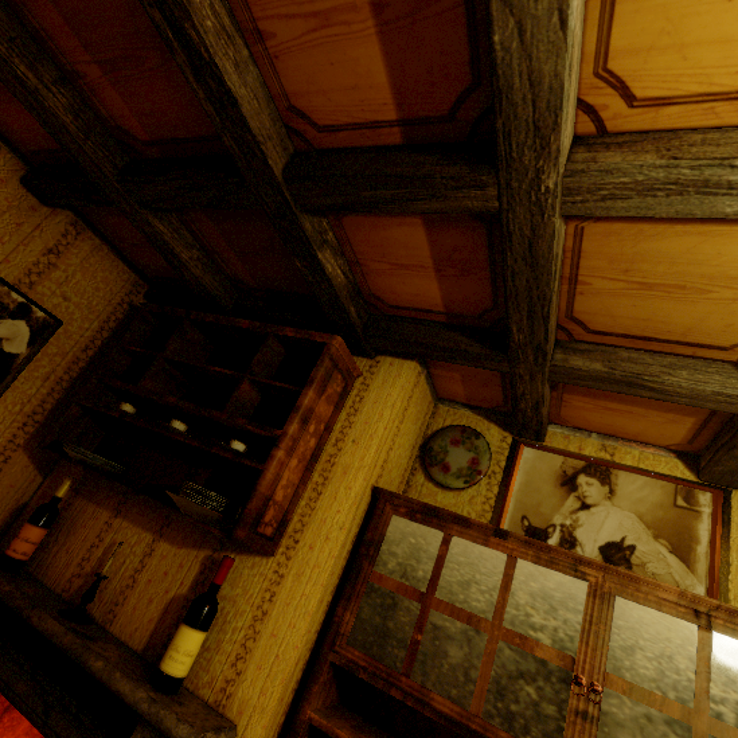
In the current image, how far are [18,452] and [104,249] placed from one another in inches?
47.7

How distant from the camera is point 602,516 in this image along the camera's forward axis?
2.02 metres

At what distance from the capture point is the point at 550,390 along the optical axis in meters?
2.02

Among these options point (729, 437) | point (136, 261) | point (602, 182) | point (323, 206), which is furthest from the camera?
point (136, 261)

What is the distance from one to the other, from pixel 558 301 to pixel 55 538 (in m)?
2.63

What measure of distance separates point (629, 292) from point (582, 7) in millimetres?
840

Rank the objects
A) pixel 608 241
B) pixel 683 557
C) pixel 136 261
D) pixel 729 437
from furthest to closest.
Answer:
pixel 136 261 > pixel 683 557 > pixel 729 437 > pixel 608 241

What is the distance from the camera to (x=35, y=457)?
7.85ft

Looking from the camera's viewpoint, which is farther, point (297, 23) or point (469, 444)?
point (469, 444)

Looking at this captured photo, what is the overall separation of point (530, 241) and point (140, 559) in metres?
2.11

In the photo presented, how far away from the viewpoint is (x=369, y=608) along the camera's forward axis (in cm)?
170

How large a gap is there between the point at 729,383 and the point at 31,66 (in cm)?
259

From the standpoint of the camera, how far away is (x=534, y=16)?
79 cm

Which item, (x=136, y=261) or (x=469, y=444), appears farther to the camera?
(x=136, y=261)

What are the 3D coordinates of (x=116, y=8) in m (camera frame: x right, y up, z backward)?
(-0.72, 1.03, -1.24)

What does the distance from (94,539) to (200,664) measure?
0.90 meters

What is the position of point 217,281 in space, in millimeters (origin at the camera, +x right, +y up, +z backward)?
(-817, 470, -2325)

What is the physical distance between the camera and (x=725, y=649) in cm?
134

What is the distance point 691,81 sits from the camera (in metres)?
0.88

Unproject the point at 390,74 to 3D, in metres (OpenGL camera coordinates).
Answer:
(0.06, 0.75, -1.10)

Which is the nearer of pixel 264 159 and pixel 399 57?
pixel 399 57

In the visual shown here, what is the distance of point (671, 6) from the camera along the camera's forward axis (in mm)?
799

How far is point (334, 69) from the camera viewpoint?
45.2 inches
